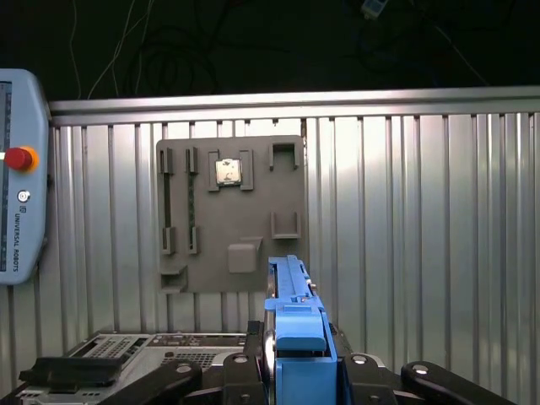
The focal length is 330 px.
> From the camera's view, which side of the pendant should I push, right or left, to slide it toward the disk?
left
> Would swinging the camera left bring the pendant closer to the middle of the image?
yes
> If a sonar at the camera pinged, whose echo would come back last, the pendant or the disk?
the pendant
